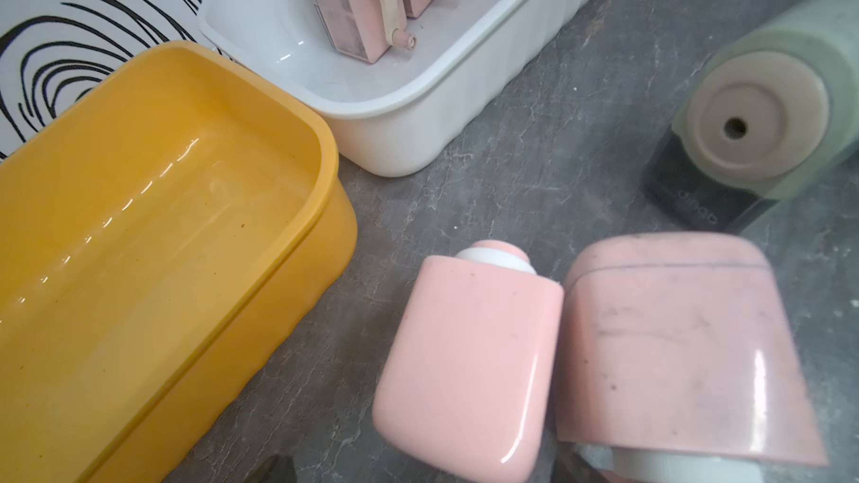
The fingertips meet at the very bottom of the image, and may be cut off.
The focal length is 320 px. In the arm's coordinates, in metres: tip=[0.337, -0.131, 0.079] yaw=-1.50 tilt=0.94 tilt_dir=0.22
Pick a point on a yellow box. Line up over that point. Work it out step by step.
Yellow box: pixel (164, 229)
Spot straight below the gripper: (421, 466)
Gap right in the picture ≈ -0.232 m
Gap up in the picture ≈ 0.161 m
Picture right, in the arm's axes = (cos(yaw), sin(yaw)) = (cos(-1.50), sin(-1.50)) = (0.071, -0.997)
Picture up, in the arm's axes = (-sin(yaw), cos(yaw)) = (0.997, 0.071)
Move = gap right × picture right + gap up × picture up = -0.232 × (0.071, -0.997) + 0.161 × (0.997, 0.071) = (0.144, 0.243) m
New position = tip + move = (0.337, -0.131) + (0.144, 0.243) = (0.481, 0.112) m
Length of the move = √(0.144² + 0.243²) = 0.282 m
Already lined up (within 0.02 m)? 0.282 ≥ 0.02, so no
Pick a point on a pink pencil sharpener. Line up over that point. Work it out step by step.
Pink pencil sharpener: pixel (681, 387)
Spot straight below the gripper: (421, 466)
Gap right in the picture ≈ 0.072 m
Gap up in the picture ≈ 0.018 m
Picture right, in the arm's axes = (cos(yaw), sin(yaw)) = (cos(-1.50), sin(-1.50)) = (0.071, -0.997)
Picture up, in the arm's axes = (-sin(yaw), cos(yaw)) = (0.997, 0.071)
Move = gap right × picture right + gap up × picture up = 0.072 × (0.071, -0.997) + 0.018 × (0.997, 0.071) = (0.023, -0.071) m
New position = tip + move = (0.337, -0.131) + (0.023, -0.071) = (0.360, -0.202) m
Length of the move = √(0.023² + (-0.071)²) = 0.075 m
Already lined up (within 0.02 m)? 0.075 ≥ 0.02, so no
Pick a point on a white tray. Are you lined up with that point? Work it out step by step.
White tray: pixel (394, 107)
Spot straight below the gripper: (421, 466)
Gap right in the picture ≈ -0.013 m
Gap up in the picture ≈ 0.154 m
Picture right, in the arm's axes = (cos(yaw), sin(yaw)) = (cos(-1.50), sin(-1.50)) = (0.071, -0.997)
Picture up, in the arm's axes = (-sin(yaw), cos(yaw)) = (0.997, 0.071)
Move = gap right × picture right + gap up × picture up = -0.013 × (0.071, -0.997) + 0.154 × (0.997, 0.071) = (0.153, 0.024) m
New position = tip + move = (0.337, -0.131) + (0.153, 0.024) = (0.490, -0.107) m
Length of the move = √(0.153² + 0.024²) = 0.155 m
Lined up (within 0.02 m)? 0.155 ≥ 0.02, so no
